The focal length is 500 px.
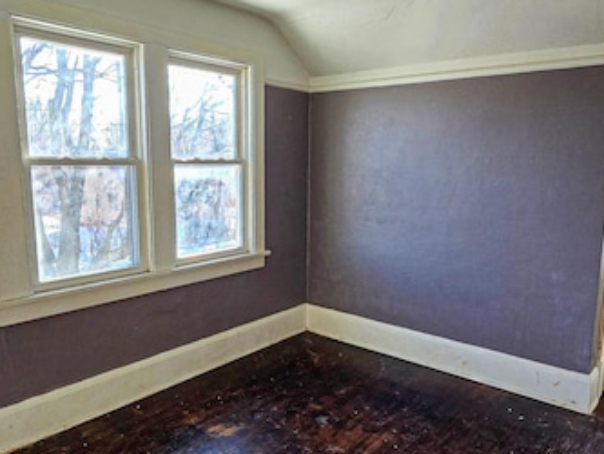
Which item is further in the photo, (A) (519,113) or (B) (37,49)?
(A) (519,113)

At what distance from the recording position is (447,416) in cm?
292

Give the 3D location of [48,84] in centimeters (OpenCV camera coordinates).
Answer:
(-131, -73, 258)

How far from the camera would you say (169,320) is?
3.25 m

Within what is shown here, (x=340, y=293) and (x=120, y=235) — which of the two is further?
(x=340, y=293)

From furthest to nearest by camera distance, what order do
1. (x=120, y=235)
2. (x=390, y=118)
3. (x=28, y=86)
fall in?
(x=390, y=118), (x=120, y=235), (x=28, y=86)

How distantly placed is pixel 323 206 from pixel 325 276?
1.98 feet

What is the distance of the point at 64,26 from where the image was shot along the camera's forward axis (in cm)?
255

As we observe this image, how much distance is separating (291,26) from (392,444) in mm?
2806

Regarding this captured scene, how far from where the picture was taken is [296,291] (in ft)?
14.1

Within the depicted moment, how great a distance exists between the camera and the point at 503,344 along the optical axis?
3.32 m

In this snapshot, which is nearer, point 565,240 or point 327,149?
point 565,240

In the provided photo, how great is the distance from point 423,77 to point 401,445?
2401mm

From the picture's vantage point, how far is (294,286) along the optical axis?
14.0 ft

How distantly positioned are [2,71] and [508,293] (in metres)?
3.15

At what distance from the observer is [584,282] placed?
118 inches

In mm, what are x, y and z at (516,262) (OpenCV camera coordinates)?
(1392, 236, 3249)

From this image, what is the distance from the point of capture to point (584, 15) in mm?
2681

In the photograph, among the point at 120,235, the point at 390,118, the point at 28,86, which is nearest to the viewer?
the point at 28,86

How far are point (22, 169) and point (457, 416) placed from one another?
2737 mm

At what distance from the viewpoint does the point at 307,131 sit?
4166mm

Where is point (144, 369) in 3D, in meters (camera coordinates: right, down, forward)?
(-0.99, 0.90, 3.09)

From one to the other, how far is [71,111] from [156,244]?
2.94 feet
